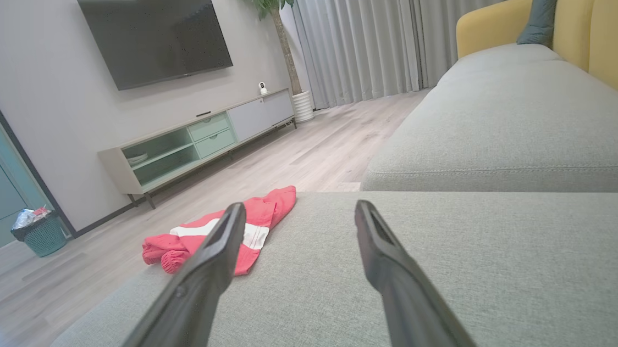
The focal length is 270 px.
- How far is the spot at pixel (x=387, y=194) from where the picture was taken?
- ~44.6 centimeters
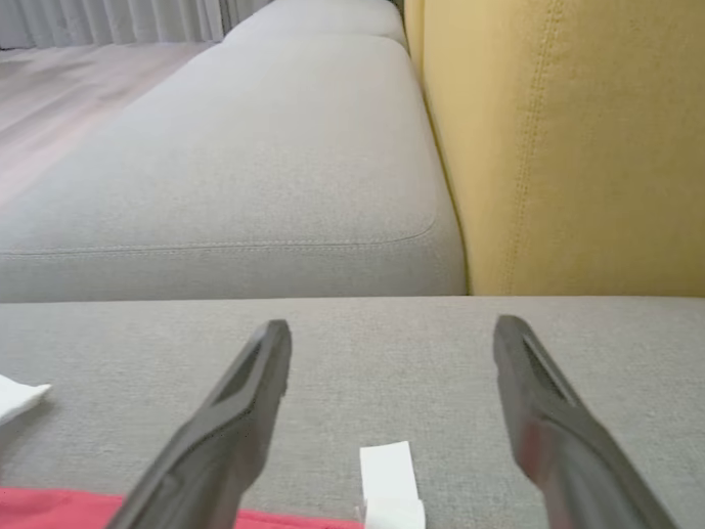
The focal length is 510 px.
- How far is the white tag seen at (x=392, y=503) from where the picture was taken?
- ~22.0 centimeters
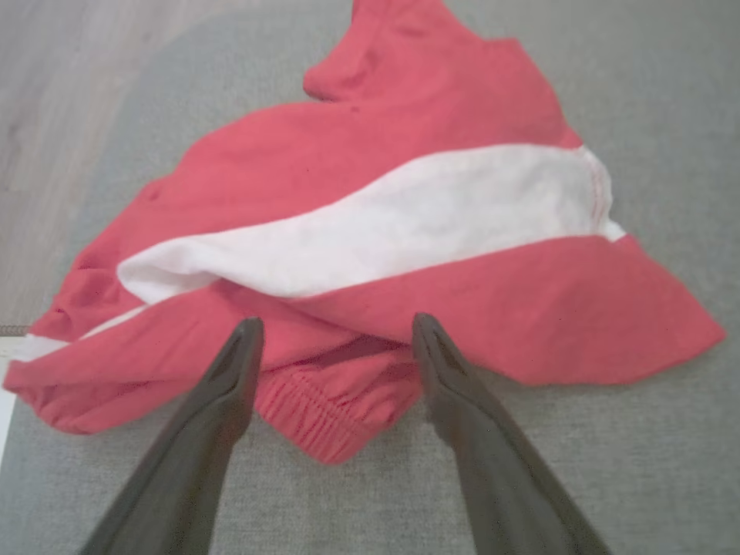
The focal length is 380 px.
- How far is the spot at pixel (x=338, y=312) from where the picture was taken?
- ~11.0 centimeters
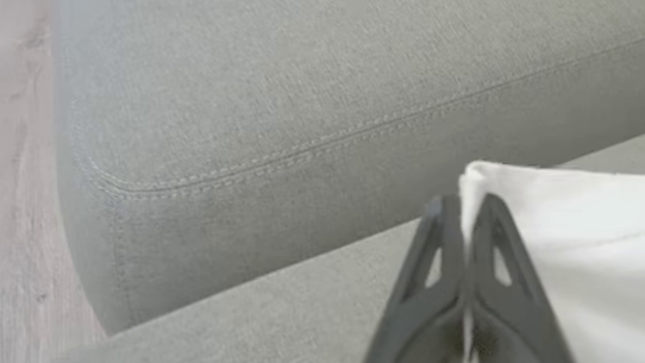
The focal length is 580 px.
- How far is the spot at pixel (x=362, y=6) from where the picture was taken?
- ~45.0 centimeters
